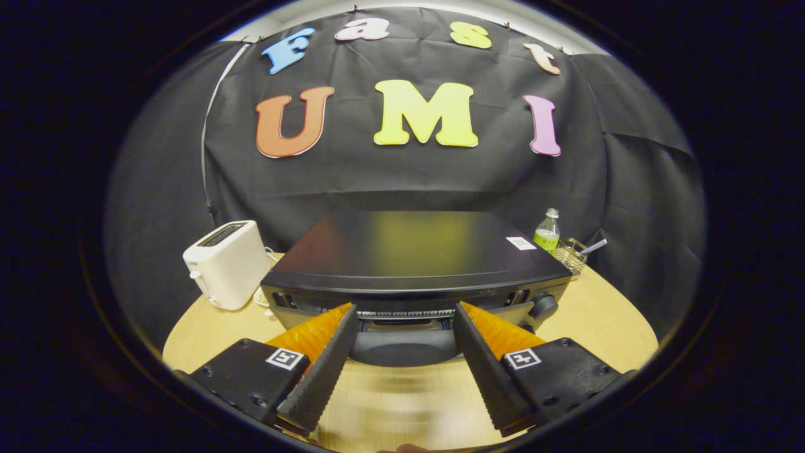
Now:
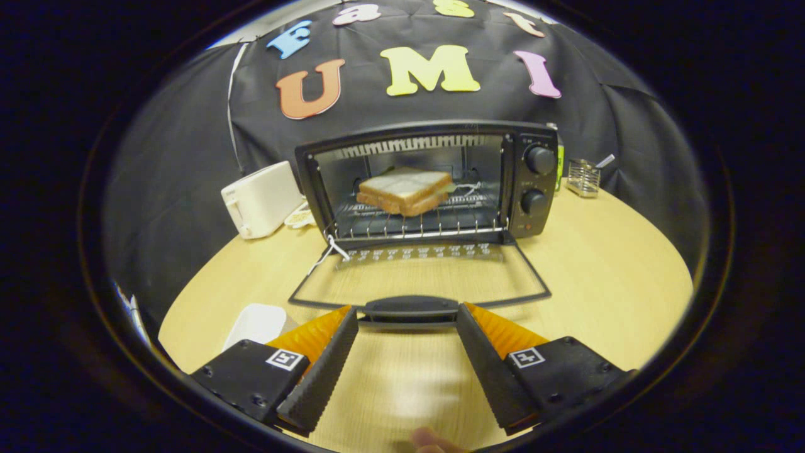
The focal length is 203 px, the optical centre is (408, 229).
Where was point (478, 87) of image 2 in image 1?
[475, 142]
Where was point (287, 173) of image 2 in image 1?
[255, 239]
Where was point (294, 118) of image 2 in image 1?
[268, 156]
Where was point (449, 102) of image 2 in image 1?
[441, 159]
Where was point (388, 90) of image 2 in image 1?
[376, 138]
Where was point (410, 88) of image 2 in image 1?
[401, 137]
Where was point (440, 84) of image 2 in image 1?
[435, 135]
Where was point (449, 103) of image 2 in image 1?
[441, 161]
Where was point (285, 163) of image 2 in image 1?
[253, 225]
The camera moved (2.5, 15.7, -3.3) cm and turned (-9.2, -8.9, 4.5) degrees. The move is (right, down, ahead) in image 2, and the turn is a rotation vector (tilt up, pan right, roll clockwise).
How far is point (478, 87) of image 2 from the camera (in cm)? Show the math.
Match in image 1: (475, 142)
Lens distortion: too large to triangulate
Depth by eye ≈ 52.4 cm
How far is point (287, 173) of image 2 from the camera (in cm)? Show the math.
Match in image 1: (255, 239)
Lens distortion: too large to triangulate
Depth by eye ≈ 45.2 cm
